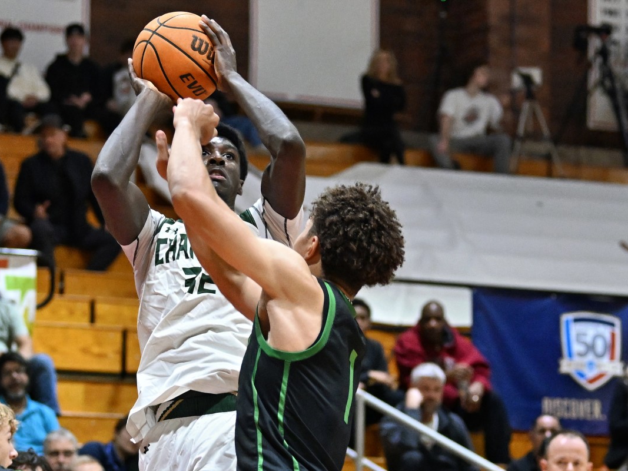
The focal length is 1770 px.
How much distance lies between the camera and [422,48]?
20.8 meters

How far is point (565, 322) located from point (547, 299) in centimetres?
23

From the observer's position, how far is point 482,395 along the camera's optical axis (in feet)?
40.4

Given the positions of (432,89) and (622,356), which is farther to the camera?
(432,89)

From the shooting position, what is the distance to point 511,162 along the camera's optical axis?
18968 millimetres

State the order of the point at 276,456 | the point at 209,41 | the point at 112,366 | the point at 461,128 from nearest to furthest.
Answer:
the point at 276,456
the point at 209,41
the point at 112,366
the point at 461,128

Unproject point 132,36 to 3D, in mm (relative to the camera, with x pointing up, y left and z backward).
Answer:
(2170, 1981, -19239)

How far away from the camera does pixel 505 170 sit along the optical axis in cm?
1837

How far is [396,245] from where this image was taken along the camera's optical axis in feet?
14.6

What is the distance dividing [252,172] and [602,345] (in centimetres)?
324

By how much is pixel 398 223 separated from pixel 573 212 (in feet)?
42.3

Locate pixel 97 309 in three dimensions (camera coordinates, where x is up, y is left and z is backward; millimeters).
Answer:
(-568, 1653, -13476)

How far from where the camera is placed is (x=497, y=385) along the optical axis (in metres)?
13.7

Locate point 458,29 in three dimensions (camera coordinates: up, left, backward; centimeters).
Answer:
(240, -168, -2057)

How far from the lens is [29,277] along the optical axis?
11977 mm

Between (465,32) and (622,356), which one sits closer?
(622,356)

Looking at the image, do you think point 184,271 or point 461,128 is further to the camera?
point 461,128

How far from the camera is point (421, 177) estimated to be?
1687cm

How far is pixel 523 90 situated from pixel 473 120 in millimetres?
1194

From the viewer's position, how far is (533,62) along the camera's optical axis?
20.0m

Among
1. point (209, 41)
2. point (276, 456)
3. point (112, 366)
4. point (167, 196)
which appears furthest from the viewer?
point (167, 196)

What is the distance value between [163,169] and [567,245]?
11.7m

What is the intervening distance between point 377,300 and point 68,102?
4175 millimetres
